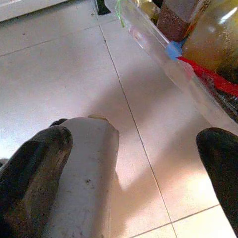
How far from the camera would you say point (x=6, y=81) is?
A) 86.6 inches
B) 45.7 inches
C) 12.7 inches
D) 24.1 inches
D

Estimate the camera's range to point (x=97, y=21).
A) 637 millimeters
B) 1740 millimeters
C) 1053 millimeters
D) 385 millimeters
A

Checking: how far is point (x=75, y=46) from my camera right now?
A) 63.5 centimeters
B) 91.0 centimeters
A

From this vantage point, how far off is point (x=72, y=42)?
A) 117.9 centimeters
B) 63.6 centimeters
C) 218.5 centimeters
B

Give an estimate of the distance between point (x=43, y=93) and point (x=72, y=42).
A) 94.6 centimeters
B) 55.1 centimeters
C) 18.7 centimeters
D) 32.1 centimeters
C

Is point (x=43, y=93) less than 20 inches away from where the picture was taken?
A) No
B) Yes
A

